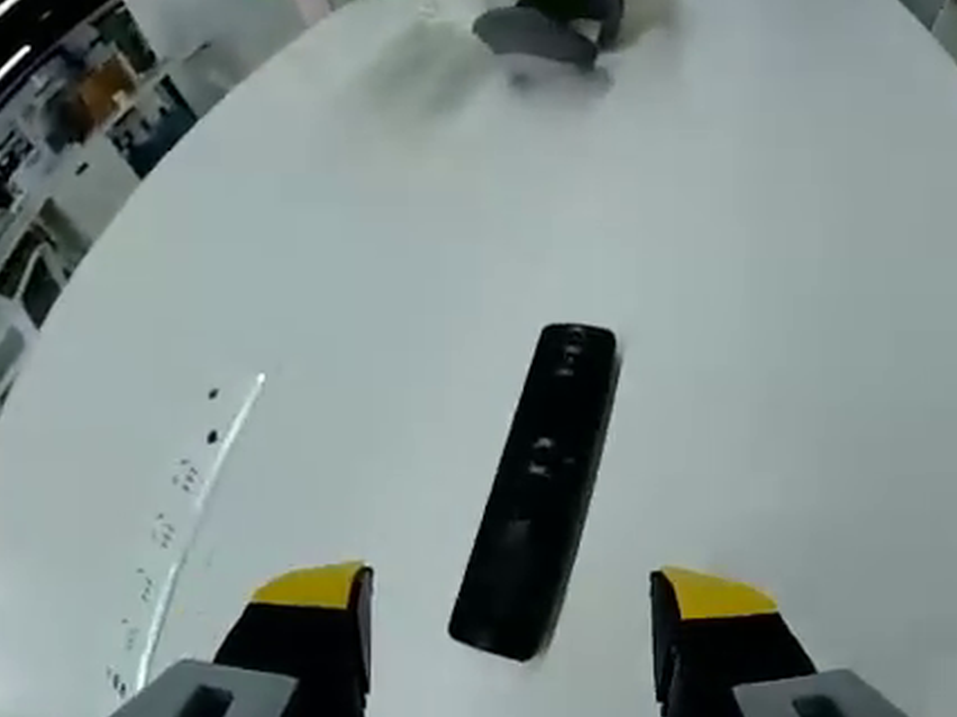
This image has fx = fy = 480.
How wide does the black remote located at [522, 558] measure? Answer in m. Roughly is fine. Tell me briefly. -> The real-world width of the black remote located at [522, 558] is close to 0.04 metres.
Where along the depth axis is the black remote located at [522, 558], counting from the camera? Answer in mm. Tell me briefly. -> Looking through the camera, the black remote located at [522, 558] is about 178 millimetres away.
